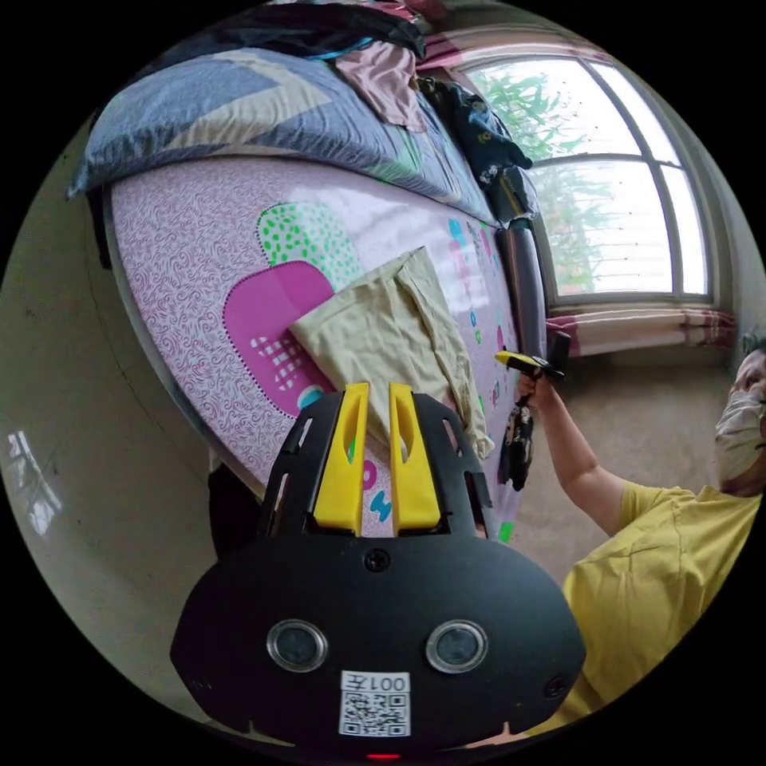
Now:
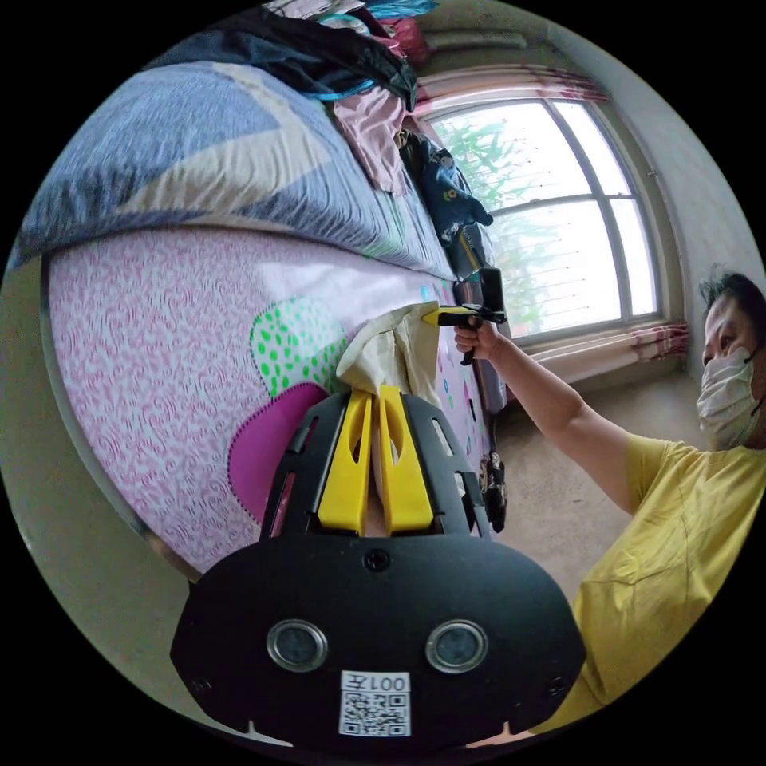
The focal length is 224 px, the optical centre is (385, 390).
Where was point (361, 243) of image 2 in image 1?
[367, 164]
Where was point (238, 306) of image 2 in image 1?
[250, 203]
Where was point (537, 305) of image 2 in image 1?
[590, 266]
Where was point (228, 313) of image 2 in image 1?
[241, 207]
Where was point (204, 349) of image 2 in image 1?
[221, 227]
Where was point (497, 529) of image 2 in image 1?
[516, 487]
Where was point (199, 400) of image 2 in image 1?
[212, 258]
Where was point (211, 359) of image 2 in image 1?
[224, 234]
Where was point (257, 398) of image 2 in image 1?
[257, 264]
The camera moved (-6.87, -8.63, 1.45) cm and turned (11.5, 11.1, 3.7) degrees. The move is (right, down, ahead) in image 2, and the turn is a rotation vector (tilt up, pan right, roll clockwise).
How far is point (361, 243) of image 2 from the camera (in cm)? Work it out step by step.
In image 1: (367, 164)
Lens distortion: too large to triangulate
Estimated depth ≈ 28.9 cm
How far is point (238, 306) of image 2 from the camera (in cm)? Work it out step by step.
In image 1: (250, 203)
Lens distortion: too large to triangulate
Estimated depth ≈ 15.0 cm
